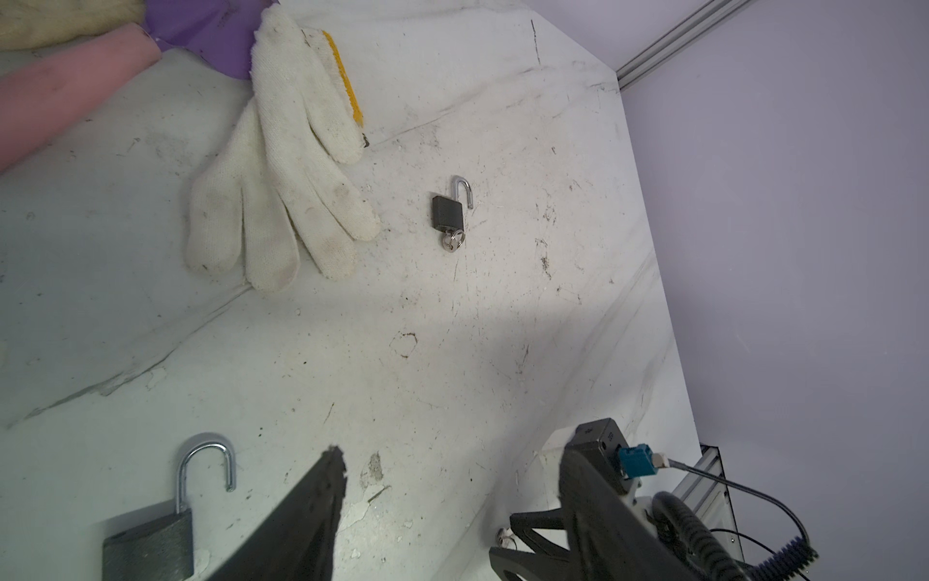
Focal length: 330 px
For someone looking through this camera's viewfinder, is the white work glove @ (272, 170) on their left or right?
left
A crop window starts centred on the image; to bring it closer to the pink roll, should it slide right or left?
left
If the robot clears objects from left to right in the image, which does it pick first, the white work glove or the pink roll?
the pink roll
